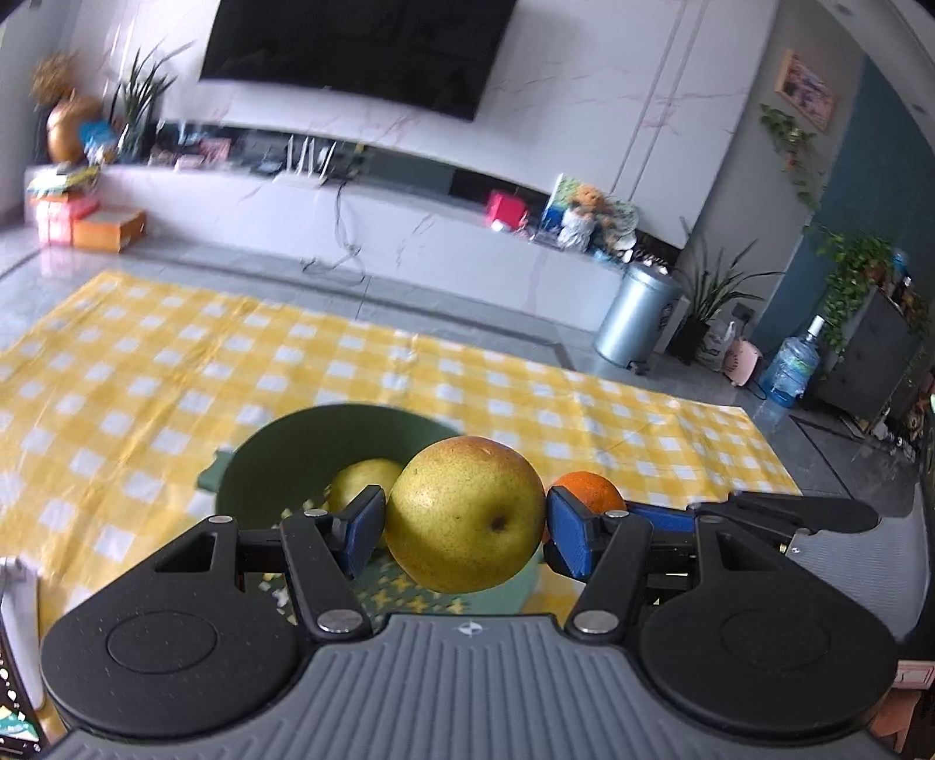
### Can you estimate how wide the large yellow-green pear actually is? Answer in a sentence.
It's about 5.2 centimeters across.

### Could you figure out which of the round green bowl and the large yellow-green pear is farther away? Answer in a sentence.
I think the round green bowl.

